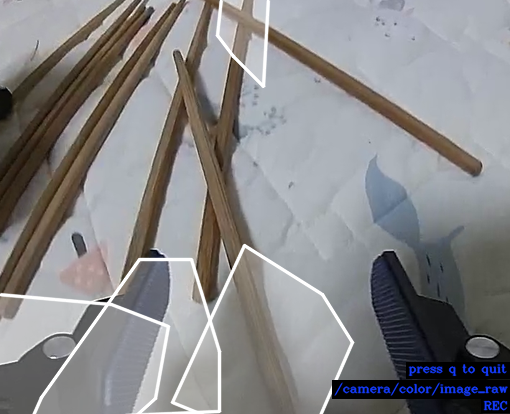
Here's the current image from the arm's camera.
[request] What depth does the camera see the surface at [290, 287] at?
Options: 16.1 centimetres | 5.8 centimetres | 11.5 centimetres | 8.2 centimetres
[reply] 16.1 centimetres
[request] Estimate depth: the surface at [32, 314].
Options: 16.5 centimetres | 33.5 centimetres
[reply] 16.5 centimetres
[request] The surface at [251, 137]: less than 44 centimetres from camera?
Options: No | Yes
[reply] Yes
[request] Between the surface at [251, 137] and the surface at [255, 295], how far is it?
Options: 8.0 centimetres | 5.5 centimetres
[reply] 8.0 centimetres
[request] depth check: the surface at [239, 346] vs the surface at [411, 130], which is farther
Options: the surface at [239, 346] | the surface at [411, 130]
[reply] the surface at [411, 130]
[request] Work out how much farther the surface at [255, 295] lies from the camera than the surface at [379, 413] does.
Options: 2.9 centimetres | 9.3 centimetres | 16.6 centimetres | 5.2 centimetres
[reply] 2.9 centimetres
